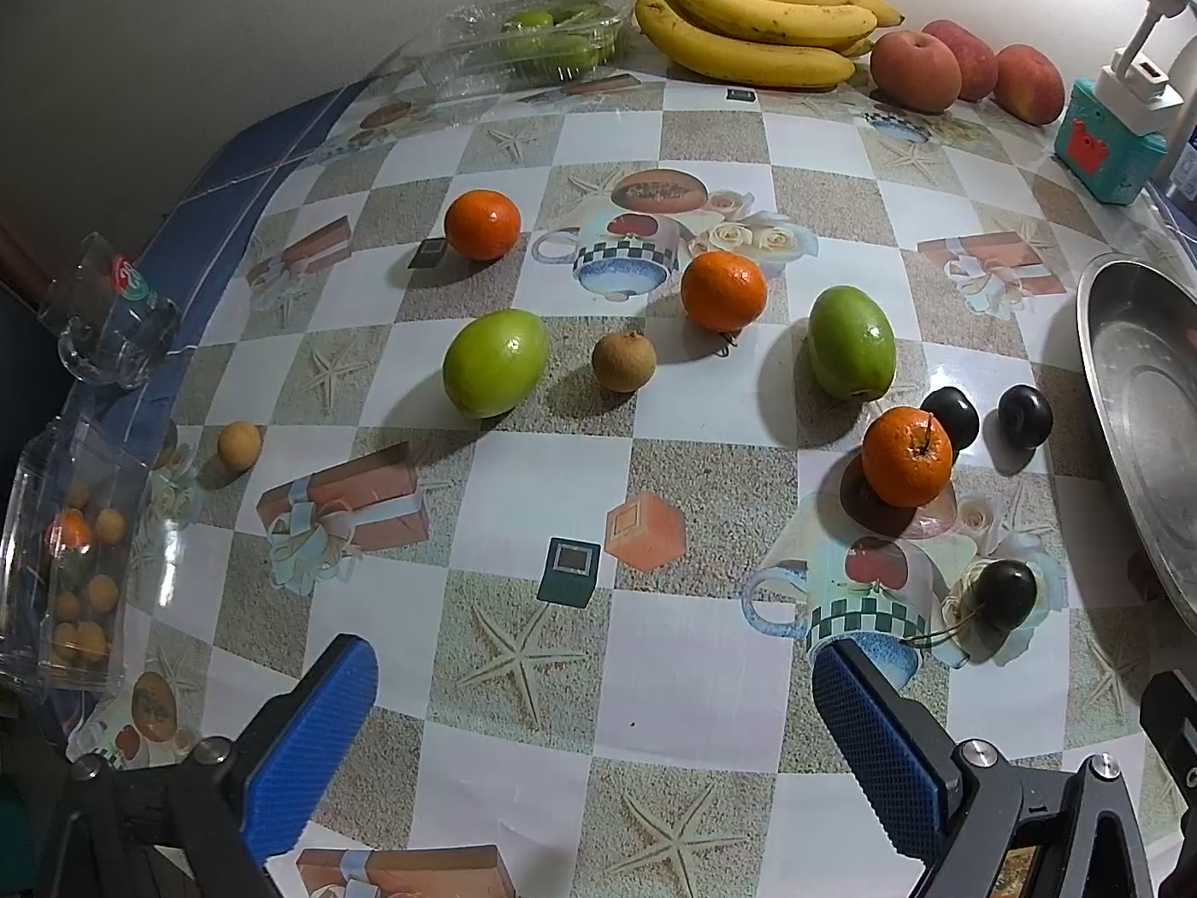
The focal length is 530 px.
- Moving the small brown fruit near column 622, row 359 horizontally to reach the large green fruit near column 849, row 328: right or left?
= right
- Is the measured width of the small brown fruit near column 622, row 359 below 15 millimetres?
= nope
